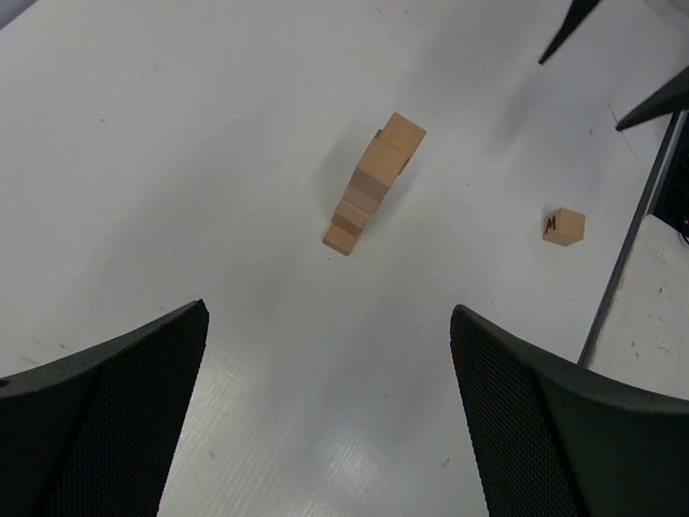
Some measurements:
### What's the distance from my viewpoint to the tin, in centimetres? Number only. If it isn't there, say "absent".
absent

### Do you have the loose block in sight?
Yes.

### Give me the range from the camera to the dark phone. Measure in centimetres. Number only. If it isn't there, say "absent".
absent

